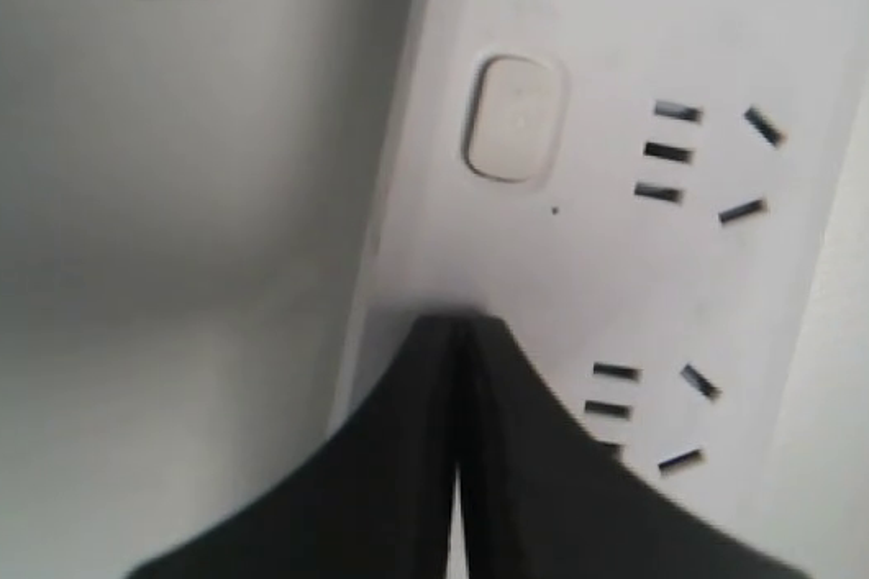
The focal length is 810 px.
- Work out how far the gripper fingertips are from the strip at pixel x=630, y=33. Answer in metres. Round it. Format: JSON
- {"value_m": 0.06}
